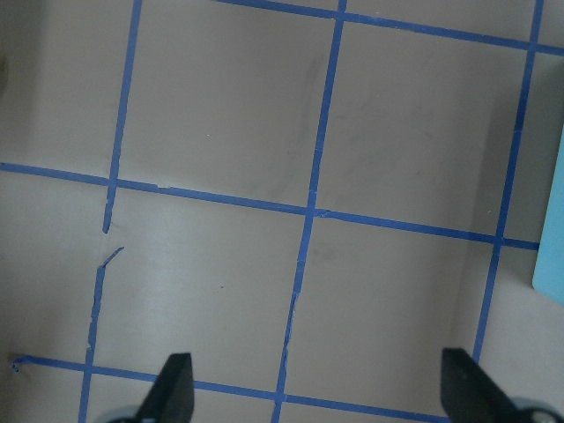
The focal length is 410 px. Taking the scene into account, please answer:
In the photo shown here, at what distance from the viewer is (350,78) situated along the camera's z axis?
19.61 inches

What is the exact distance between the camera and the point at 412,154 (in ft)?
1.65

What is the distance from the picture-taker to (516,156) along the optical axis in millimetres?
504

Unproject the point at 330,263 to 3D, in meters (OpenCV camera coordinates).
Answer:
(0.058, 0.064, 0.513)

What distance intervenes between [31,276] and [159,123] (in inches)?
9.91

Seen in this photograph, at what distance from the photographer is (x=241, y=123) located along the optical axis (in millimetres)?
501

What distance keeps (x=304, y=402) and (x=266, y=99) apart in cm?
38.5

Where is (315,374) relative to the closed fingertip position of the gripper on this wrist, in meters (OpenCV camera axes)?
(0.029, 0.149, 0.362)

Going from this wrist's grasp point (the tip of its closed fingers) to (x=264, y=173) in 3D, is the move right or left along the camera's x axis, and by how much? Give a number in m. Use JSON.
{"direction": "left", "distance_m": 0.035}

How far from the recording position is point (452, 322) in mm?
518

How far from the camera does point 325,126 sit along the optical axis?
0.50m

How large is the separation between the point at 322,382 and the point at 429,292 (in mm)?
178

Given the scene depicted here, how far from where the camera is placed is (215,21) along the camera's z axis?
19.43 inches

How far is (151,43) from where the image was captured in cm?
49.5

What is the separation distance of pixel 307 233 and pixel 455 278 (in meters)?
0.19

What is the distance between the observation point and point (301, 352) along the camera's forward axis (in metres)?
0.52

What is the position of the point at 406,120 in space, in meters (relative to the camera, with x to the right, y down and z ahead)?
(0.150, -0.112, 0.501)

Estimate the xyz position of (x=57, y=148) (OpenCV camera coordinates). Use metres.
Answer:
(-0.278, -0.078, 0.503)

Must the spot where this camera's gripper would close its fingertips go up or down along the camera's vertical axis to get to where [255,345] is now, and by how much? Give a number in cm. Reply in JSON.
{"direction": "down", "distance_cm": 11.3}

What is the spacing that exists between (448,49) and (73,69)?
455 millimetres

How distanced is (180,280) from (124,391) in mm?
162

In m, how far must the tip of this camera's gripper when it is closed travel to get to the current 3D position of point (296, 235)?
0.35
